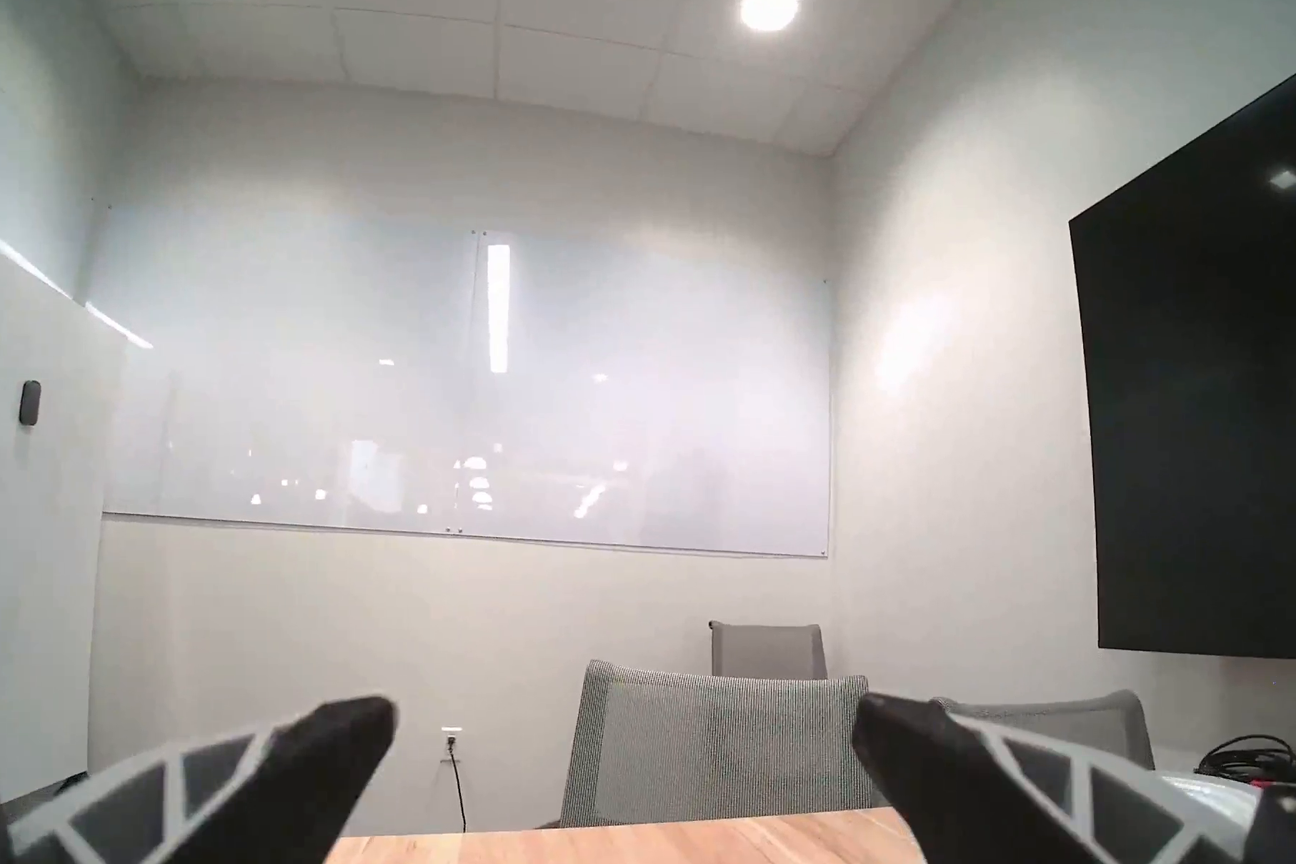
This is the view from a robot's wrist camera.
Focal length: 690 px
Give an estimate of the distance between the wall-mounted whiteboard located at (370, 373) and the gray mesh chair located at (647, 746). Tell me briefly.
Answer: About 2016 millimetres apart.
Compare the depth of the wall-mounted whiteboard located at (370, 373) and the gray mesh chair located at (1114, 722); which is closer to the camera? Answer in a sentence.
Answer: The gray mesh chair sits closer.
